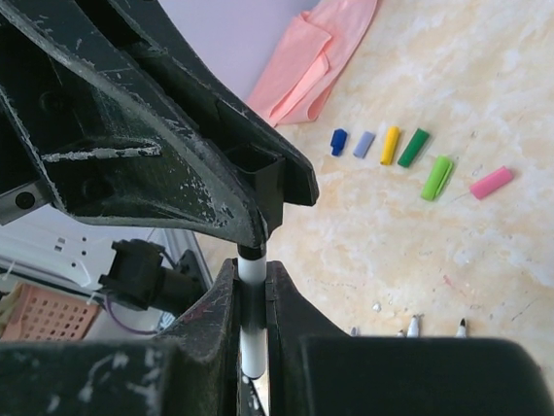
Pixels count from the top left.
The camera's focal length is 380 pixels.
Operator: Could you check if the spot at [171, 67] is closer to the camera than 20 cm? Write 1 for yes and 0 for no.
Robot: 1
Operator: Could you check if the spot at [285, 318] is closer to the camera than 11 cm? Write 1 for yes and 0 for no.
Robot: 1
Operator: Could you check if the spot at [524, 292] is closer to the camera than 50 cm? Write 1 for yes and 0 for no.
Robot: 1
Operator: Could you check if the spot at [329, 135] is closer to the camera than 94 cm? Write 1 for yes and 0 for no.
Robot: 1
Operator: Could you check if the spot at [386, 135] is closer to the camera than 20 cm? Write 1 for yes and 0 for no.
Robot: 0
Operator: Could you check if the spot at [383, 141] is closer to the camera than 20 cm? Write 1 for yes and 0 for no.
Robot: 0
